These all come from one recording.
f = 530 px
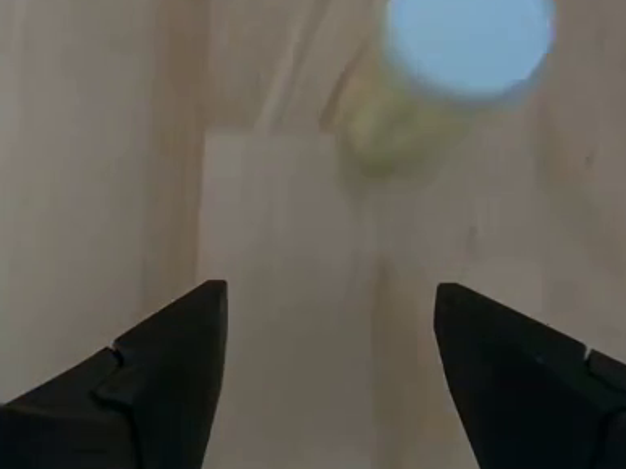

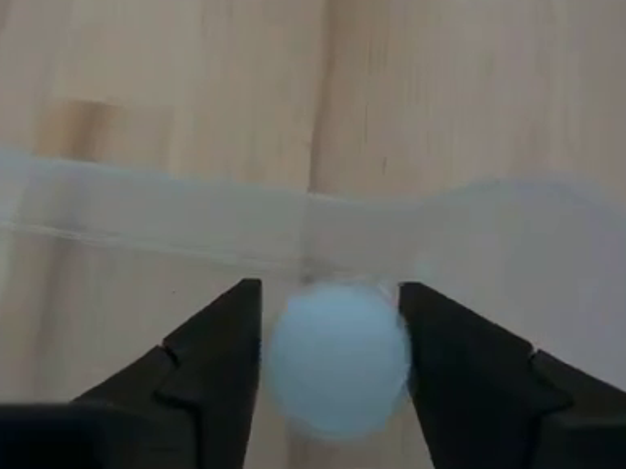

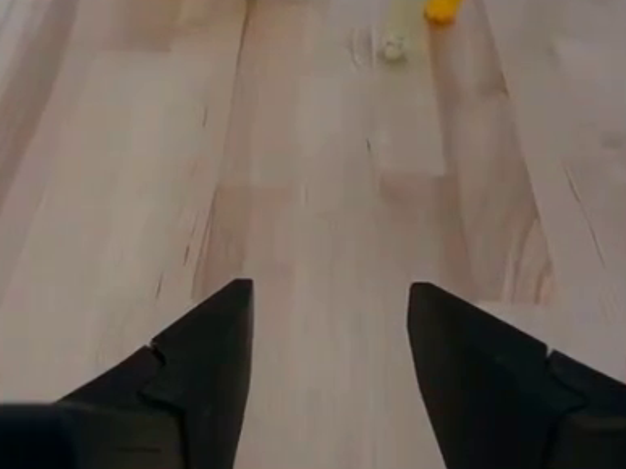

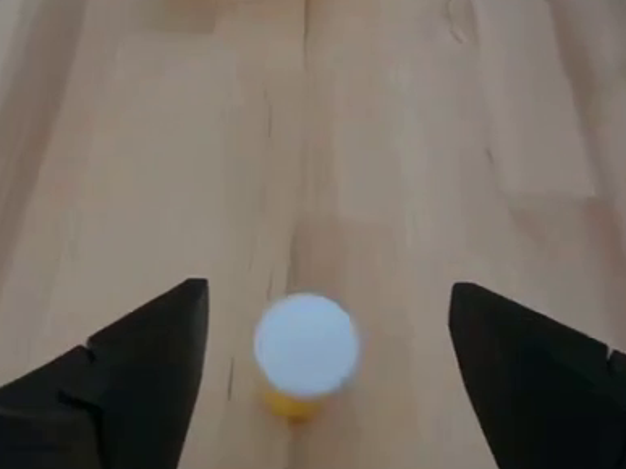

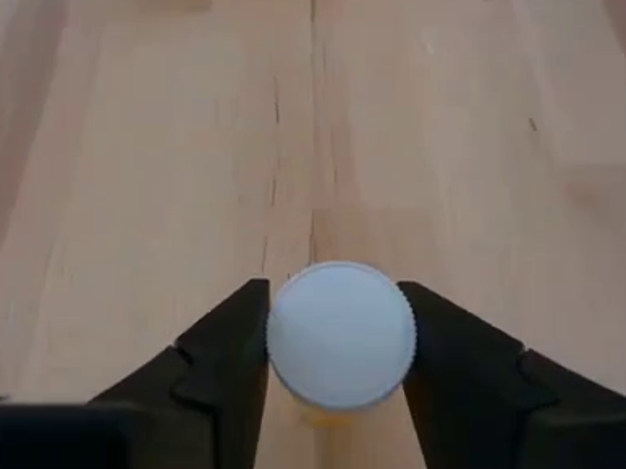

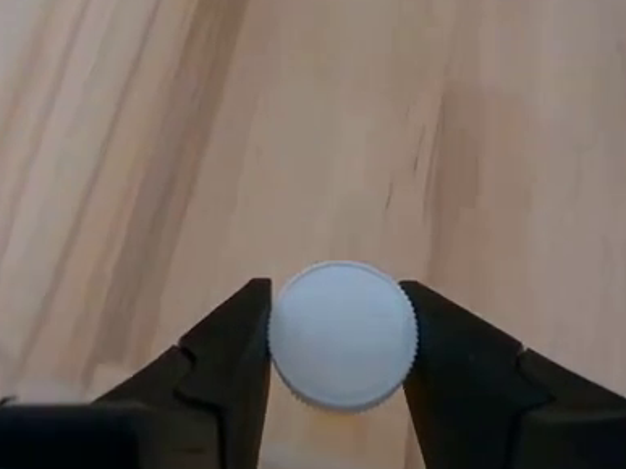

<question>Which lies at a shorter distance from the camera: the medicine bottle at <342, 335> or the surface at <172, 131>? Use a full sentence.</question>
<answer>Between the medicine bottle at <342, 335> and the surface at <172, 131>, the one that comes first in depth is the medicine bottle at <342, 335>.</answer>
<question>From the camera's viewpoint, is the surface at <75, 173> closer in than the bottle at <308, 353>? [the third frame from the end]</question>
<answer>No</answer>
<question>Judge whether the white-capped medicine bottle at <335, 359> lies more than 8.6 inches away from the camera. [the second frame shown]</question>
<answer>No</answer>
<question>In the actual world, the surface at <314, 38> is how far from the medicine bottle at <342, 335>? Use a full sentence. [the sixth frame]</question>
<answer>The distance of the surface at <314, 38> from the medicine bottle at <342, 335> is about 8.2 inches.</answer>
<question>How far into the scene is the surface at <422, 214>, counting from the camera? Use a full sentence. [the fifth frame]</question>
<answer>Judging by eye, the surface at <422, 214> is 7.2 inches from the camera.</answer>
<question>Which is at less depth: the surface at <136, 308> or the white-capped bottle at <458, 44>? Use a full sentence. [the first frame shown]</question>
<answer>Comparing the surface at <136, 308> and the white-capped bottle at <458, 44>, the smaller distance from the camera belongs to the white-capped bottle at <458, 44>.</answer>
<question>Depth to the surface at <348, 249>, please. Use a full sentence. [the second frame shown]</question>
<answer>The estimated depth of the surface at <348, 249> from the camera is 6.3 inches.</answer>
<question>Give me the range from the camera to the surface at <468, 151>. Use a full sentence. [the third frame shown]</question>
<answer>The surface at <468, 151> appears at a camera distance of 12.7 inches.</answer>
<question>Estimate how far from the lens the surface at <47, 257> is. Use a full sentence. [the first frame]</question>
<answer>The distance between the camera and the surface at <47, 257> comes out to 5.1 inches.</answer>
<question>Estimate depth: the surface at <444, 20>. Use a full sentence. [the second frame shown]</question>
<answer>From the lens, the surface at <444, 20> is about 7.1 inches away.</answer>
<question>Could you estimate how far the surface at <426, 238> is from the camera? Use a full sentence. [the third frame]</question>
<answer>The surface at <426, 238> has a depth from the camera of 11.2 inches.</answer>
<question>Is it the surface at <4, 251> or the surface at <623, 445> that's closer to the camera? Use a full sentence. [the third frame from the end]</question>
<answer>Between the surface at <4, 251> and the surface at <623, 445>, the one closer to the camera is the surface at <623, 445>.</answer>
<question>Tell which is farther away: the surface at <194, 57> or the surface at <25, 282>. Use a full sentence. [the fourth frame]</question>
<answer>Of the pair the surface at <194, 57> and the surface at <25, 282>, the one farther out is the surface at <194, 57>.</answer>
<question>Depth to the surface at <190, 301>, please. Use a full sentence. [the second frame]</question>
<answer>From the lens, the surface at <190, 301> is about 6.1 inches away.</answer>
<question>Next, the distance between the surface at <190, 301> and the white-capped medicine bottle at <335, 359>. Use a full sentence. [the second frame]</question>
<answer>The surface at <190, 301> and the white-capped medicine bottle at <335, 359> are 3.0 inches apart.</answer>
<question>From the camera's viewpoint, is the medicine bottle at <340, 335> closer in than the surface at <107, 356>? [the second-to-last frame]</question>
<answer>Yes</answer>
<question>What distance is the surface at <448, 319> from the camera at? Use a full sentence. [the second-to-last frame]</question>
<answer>The surface at <448, 319> sits 3.4 inches from the camera.</answer>
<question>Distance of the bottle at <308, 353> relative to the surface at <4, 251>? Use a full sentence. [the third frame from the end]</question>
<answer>A string stretched from the surface at <4, 251> to the bottle at <308, 353> would measure 5.3 inches.</answer>
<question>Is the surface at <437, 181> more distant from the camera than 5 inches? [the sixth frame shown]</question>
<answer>Yes</answer>
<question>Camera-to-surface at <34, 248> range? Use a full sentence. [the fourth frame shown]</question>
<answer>From where the picture was taken, the surface at <34, 248> is about 7.7 inches away.</answer>
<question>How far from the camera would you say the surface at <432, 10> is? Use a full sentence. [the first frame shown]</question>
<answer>The image puts the surface at <432, 10> at a depth of 3.2 inches.</answer>
